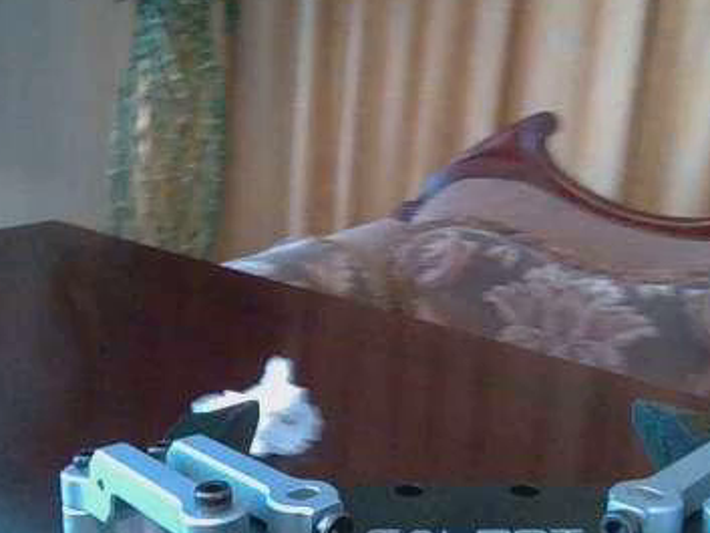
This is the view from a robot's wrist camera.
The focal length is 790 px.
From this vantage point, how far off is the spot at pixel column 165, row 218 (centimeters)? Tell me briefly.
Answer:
Somewhere near 227 cm.
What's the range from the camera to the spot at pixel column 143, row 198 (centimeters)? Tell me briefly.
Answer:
The depth is 225 cm.
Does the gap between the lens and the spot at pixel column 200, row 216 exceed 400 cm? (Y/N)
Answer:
N
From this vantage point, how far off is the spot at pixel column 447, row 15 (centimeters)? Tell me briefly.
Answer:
Depth: 235 cm.
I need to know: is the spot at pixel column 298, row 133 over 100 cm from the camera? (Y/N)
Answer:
Y
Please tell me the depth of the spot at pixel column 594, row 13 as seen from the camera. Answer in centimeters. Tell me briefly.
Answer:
213 cm from the camera.
